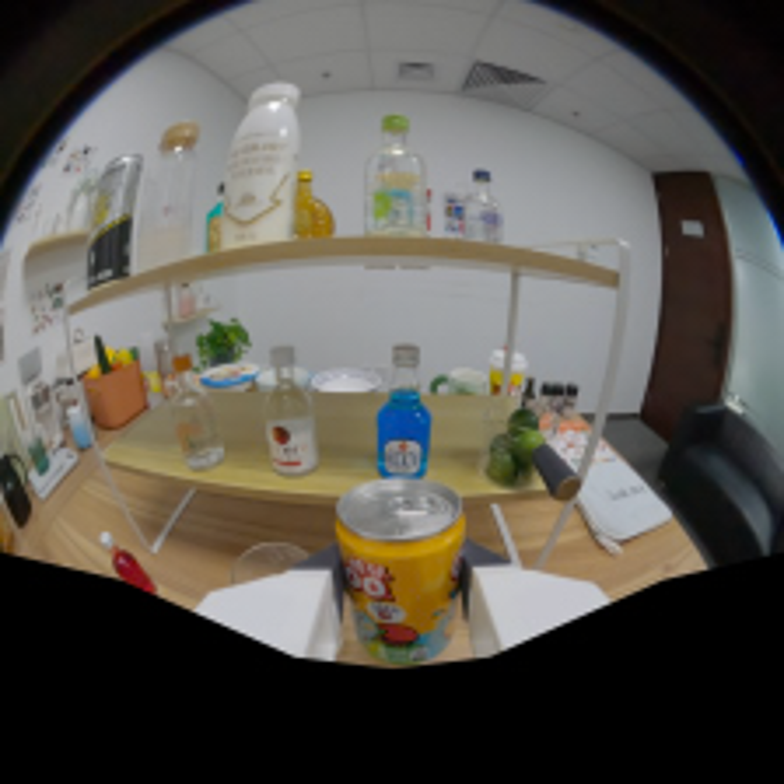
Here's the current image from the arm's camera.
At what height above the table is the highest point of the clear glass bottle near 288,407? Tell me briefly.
Its top is 25 cm up.
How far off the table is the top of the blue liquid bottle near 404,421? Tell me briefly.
Its top is 25 cm up.
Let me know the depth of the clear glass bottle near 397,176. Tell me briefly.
That's 14 cm.
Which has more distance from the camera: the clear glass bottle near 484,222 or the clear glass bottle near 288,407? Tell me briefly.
My answer is the clear glass bottle near 484,222.
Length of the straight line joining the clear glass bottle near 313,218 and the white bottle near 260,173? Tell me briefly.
I get 12 cm.
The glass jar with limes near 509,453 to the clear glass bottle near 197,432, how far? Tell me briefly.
Around 24 cm.
